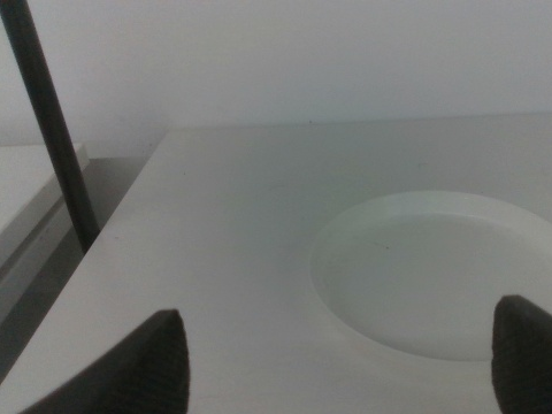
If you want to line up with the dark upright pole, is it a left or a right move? left
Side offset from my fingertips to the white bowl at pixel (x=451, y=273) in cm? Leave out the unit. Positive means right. +8.7
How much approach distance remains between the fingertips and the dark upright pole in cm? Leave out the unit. 28.6
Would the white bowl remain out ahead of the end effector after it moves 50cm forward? no
